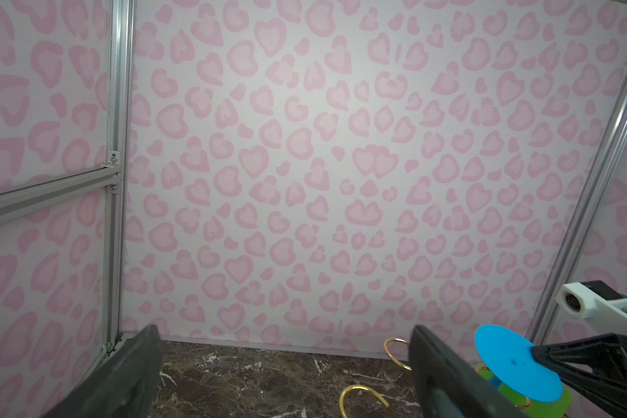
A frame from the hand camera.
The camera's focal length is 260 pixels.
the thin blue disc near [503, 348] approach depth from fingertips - 0.121 meters
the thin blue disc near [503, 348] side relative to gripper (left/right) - right
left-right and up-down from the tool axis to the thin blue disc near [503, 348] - 0.249 meters to the right, 0.189 meters down
